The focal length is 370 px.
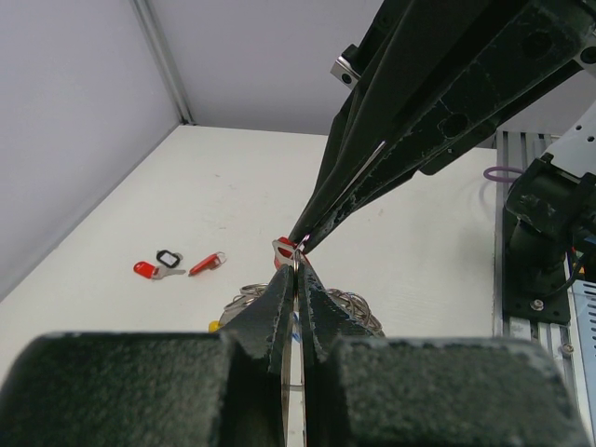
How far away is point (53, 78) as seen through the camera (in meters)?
0.621

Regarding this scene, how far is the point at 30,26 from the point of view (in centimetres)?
57.7

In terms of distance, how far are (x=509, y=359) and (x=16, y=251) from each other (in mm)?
756

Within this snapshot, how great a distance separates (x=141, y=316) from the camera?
51.4 centimetres

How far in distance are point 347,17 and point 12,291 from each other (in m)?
0.731

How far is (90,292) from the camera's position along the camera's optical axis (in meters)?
0.559

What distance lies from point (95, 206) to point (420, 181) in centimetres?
61.8

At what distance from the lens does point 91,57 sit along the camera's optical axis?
0.680 metres

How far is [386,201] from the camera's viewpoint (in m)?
0.601

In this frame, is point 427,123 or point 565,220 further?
point 565,220

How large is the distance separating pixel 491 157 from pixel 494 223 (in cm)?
16.2

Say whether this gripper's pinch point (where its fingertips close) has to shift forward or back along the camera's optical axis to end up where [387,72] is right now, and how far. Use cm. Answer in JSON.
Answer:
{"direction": "back", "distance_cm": 2.7}

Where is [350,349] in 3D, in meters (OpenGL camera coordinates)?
(0.005, -0.011, -0.034)

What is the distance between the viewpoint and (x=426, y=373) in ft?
0.105

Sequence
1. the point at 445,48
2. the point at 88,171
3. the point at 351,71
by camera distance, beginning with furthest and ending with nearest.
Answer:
the point at 88,171 > the point at 351,71 > the point at 445,48

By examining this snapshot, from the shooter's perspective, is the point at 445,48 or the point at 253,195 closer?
the point at 445,48

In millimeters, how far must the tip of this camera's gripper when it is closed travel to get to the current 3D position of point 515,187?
367

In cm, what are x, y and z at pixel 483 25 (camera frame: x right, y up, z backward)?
(5.6, 6.0, -10.8)

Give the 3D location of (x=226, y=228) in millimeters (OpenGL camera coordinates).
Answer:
(-120, -2, -612)

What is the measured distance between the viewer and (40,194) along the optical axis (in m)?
0.629

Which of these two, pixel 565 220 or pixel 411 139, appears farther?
pixel 565 220

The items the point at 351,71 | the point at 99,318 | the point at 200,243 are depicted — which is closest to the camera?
the point at 351,71

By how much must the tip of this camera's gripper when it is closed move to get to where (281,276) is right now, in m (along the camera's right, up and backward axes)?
(-0.006, 0.001, 0.024)

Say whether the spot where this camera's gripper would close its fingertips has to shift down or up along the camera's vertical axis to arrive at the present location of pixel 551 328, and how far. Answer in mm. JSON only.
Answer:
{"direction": "down", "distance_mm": 100}

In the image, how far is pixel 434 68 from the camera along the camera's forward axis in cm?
11.6

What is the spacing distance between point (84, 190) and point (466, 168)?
28.13 inches

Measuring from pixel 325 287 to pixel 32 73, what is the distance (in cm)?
58.4
